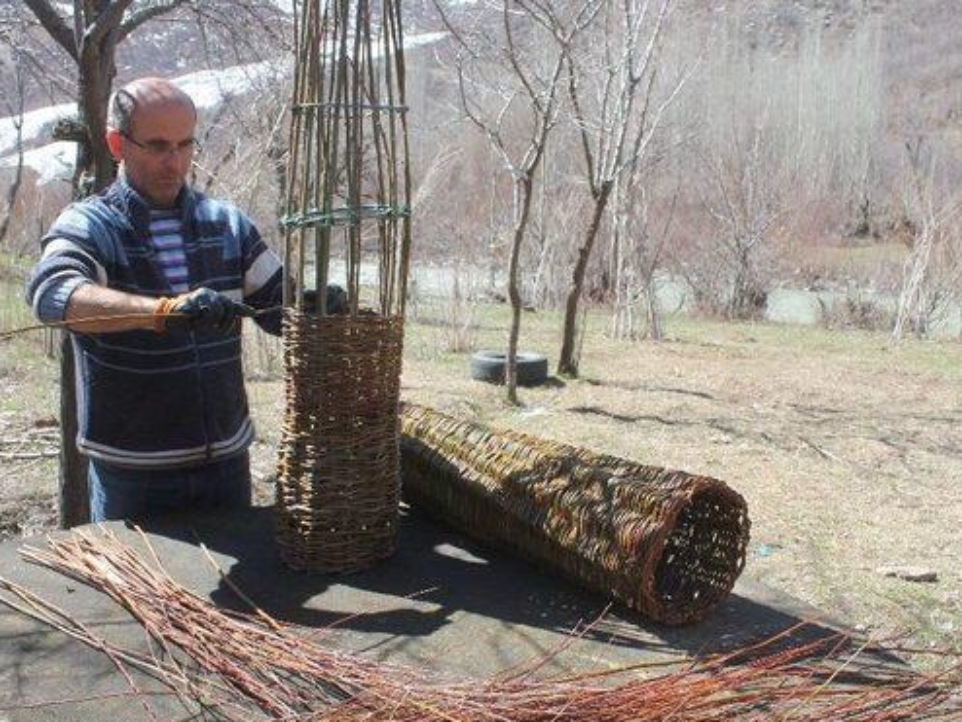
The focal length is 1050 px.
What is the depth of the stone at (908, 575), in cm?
376.0
